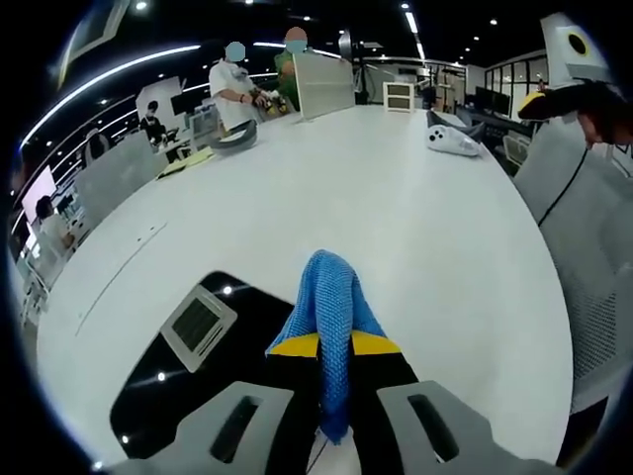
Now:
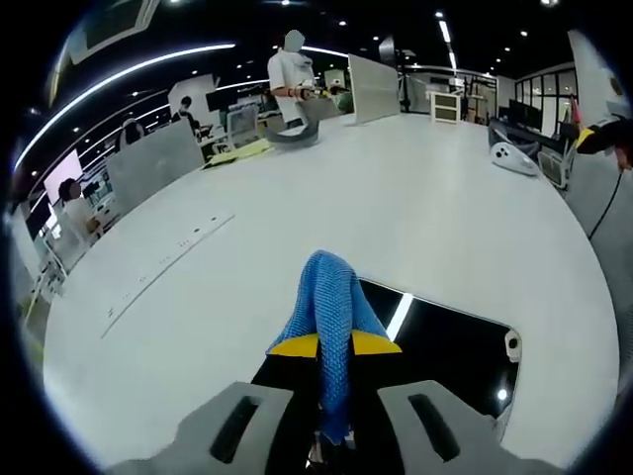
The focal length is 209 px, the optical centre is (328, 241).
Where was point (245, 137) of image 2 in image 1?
[212, 137]
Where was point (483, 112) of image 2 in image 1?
[450, 100]
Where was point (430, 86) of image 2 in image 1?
[399, 77]
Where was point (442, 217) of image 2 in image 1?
[327, 209]
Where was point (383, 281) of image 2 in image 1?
[243, 273]
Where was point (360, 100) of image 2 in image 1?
[306, 97]
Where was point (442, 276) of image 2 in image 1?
[297, 268]
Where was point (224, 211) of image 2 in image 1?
[161, 220]
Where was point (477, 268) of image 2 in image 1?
hidden
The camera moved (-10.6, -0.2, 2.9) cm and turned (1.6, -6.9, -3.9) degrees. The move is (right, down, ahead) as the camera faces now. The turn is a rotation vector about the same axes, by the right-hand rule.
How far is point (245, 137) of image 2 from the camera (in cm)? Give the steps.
Same point in image 1: (212, 137)
Lens distortion: too large to triangulate
Depth by eye: about 217.1 cm
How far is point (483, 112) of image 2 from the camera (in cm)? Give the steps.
Same point in image 1: (450, 100)
Lens distortion: too large to triangulate
Depth by eye: about 365.7 cm
